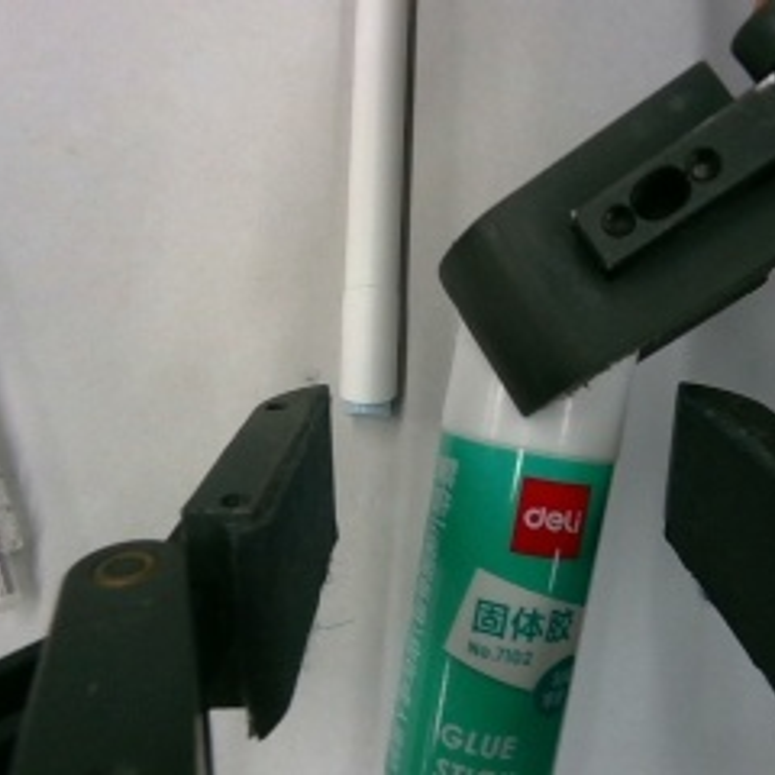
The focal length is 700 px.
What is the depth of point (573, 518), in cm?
8.9
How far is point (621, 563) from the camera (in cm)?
16.2
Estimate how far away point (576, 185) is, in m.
0.079
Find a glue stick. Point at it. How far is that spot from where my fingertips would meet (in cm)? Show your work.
Where the fingertips would meet: pixel (505, 434), depth ≈ 11.4 cm
Glue stick: pixel (524, 466), depth ≈ 8.8 cm
Ahead = object depth − fingertip depth = 8.8 − 11.4 = -2.6 cm
Right of the fingertips ≈ 0.0 cm
Down from the fingertips ≈ 0.2 cm
Total distance = √(ahead² + right² + down²) = √((-2.6)² + 0.0² + 0.2²) = 2.6 cm
